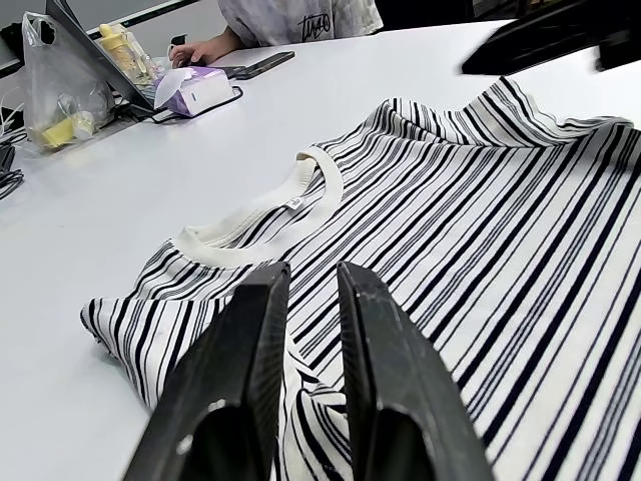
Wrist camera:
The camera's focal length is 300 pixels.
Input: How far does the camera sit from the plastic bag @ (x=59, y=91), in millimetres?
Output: 620 mm
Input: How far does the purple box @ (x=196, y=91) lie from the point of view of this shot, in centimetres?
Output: 53.9 cm
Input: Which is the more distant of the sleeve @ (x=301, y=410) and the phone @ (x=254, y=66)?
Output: the phone
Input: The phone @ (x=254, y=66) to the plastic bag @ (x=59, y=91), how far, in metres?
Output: 0.411 m
